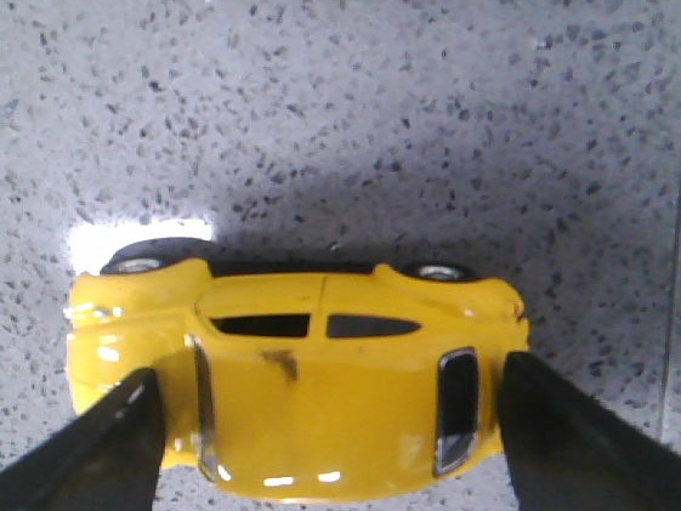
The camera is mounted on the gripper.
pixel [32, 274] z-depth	5.7 in
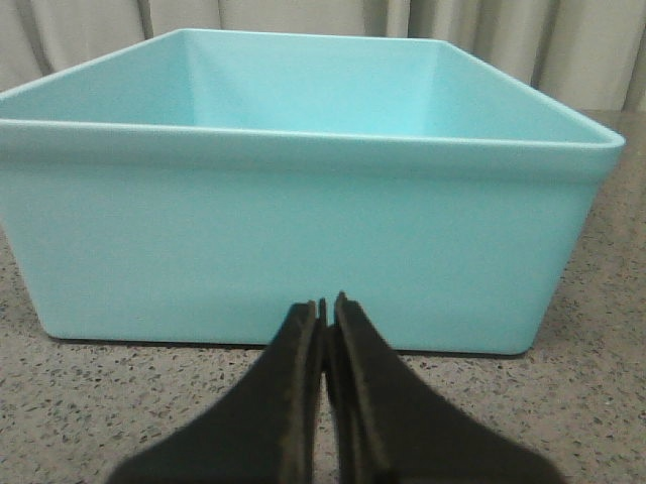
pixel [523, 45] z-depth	25.3 in
